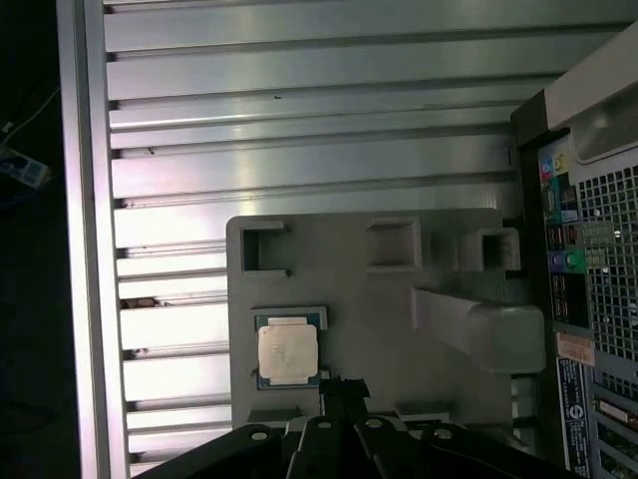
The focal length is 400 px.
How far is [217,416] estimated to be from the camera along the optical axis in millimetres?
306

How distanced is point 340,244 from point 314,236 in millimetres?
21

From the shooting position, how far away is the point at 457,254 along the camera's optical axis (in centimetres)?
30.6

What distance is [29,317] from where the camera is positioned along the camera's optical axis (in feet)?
3.616

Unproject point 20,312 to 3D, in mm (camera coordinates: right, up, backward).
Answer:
(-844, -193, -1102)

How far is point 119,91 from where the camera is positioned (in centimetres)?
31.3

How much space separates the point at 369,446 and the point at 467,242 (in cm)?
21.7

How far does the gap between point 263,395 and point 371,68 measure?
0.892 feet

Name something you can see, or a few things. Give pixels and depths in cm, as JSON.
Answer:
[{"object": "tray itself", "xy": [379, 299], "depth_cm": 30.5}, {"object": "chip", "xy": [288, 351], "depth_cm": 28.8}]

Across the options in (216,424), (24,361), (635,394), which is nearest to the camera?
(635,394)

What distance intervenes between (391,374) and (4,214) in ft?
4.085

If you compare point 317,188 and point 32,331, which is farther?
point 32,331

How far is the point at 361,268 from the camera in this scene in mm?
305

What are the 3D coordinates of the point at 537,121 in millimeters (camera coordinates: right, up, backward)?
(154, 87, -275)

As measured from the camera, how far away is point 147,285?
30.9cm

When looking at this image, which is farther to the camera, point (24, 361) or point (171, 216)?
point (24, 361)

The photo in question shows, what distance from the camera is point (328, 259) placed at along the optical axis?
30.5cm

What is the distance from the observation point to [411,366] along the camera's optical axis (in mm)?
304
